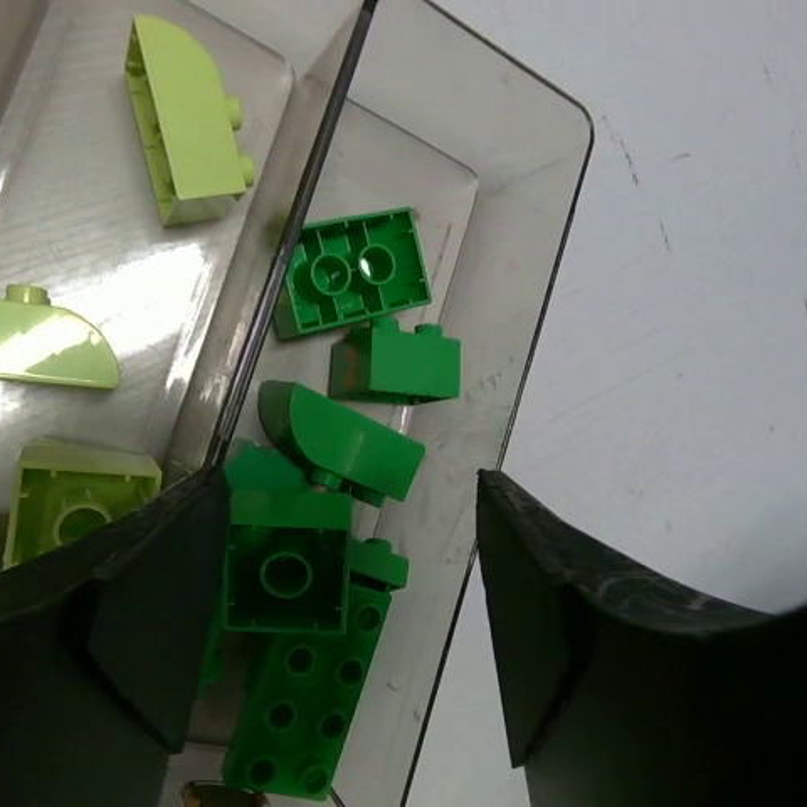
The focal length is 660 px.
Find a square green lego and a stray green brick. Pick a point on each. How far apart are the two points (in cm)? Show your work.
Square green lego: pixel (288, 547), depth ≈ 18.0 cm
Stray green brick: pixel (306, 681), depth ≈ 19.0 cm
Offset in the image plane ≈ 4.1 cm
Depth offset = 19.0 - 18.0 = 1.0 cm
Straight-line distance = sqrt(offset in the image plane^2 + depth offset^2) = sqrt(4.1^2 + 1.0^2) = 4.2 cm
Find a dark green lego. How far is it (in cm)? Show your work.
Pixel: (358, 264)
Opposite edges: (333, 221), (355, 321)
Size in pixels = sqrt((355 - 333)^2 + (321 - 221)^2) = 102 px
Real size ≈ 3.2 cm
Depth = focal length * real size / size in pixels = 660 * 3.2 / 102 = 20.7 cm
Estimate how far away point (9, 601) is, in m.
0.073
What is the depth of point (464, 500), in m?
0.195
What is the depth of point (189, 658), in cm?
11.8
